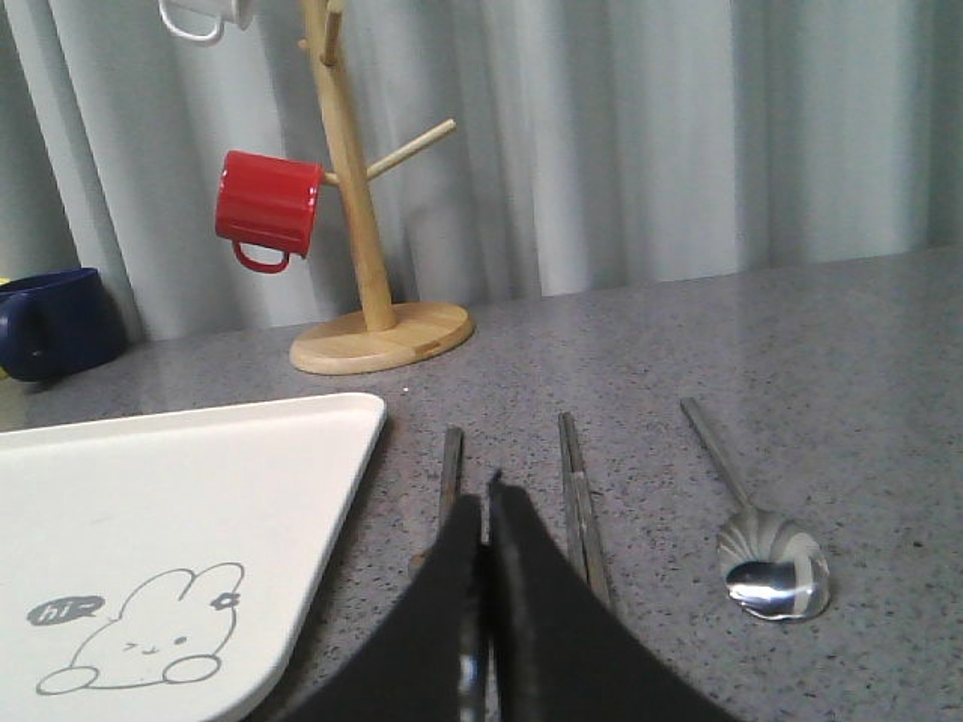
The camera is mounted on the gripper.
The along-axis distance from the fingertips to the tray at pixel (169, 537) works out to 20.2 centimetres.
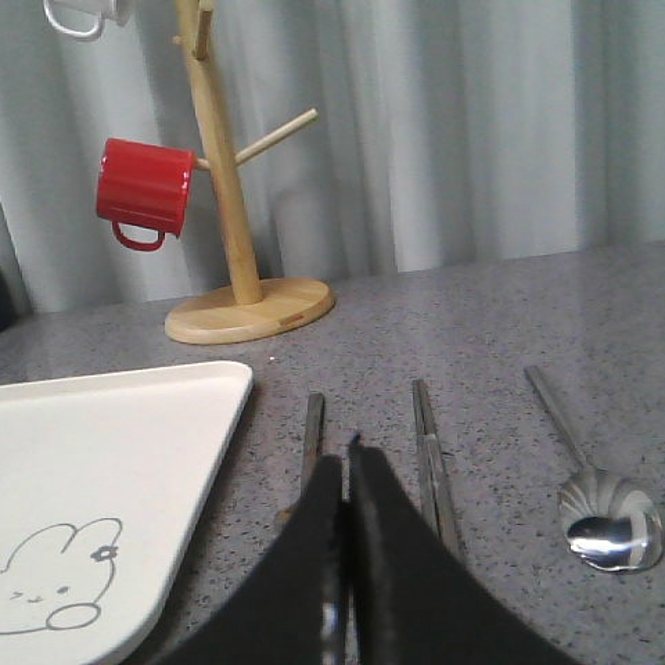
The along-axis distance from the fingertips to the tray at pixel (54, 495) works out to 20.1 centimetres.
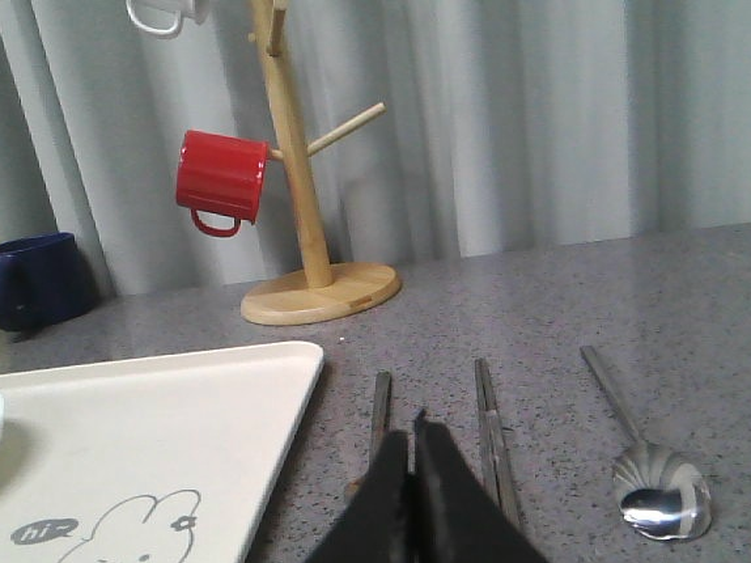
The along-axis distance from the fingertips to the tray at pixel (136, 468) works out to 20.1 centimetres.
